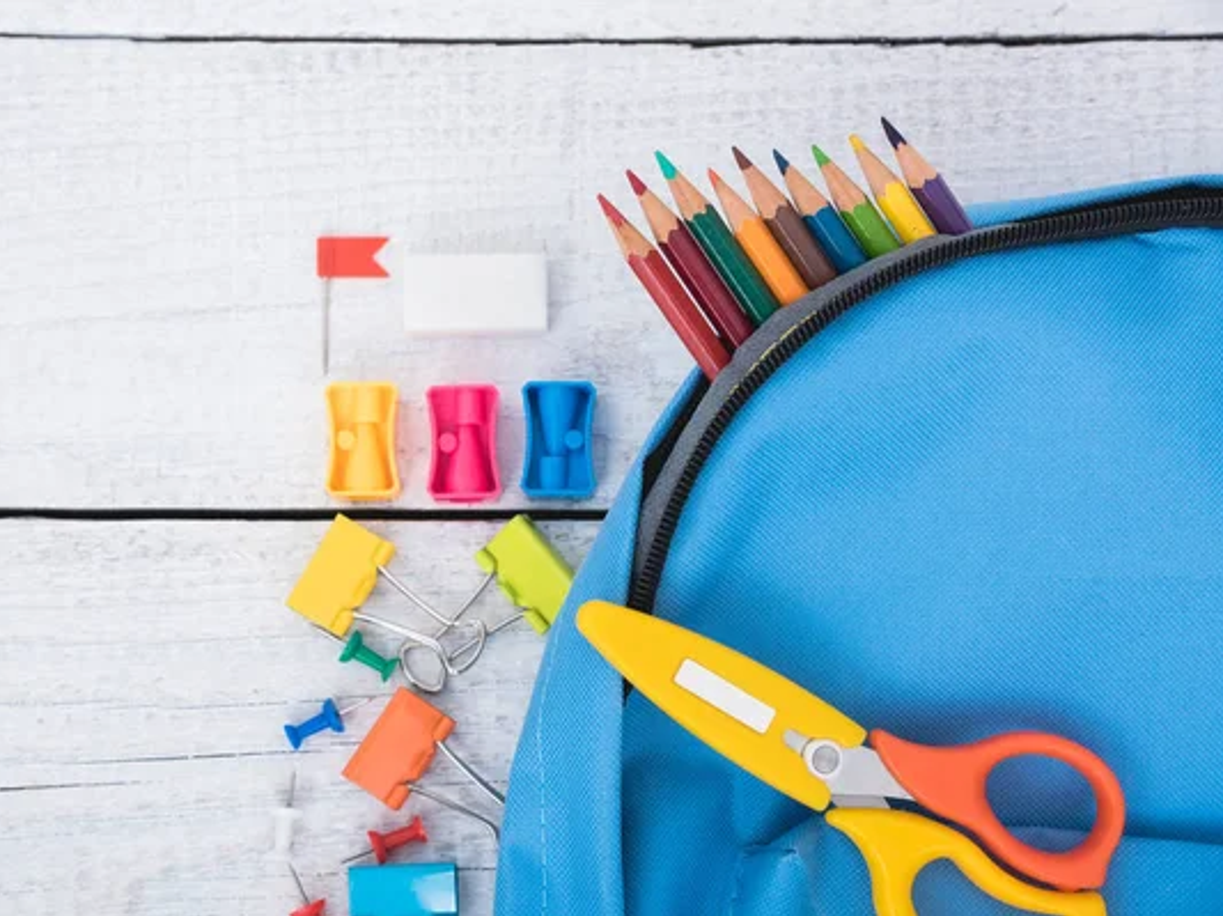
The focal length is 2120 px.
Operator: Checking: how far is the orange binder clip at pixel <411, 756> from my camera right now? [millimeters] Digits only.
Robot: 513
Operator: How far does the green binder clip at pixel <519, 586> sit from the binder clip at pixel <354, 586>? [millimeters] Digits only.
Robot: 40
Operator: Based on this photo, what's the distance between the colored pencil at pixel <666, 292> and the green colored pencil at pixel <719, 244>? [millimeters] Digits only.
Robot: 16
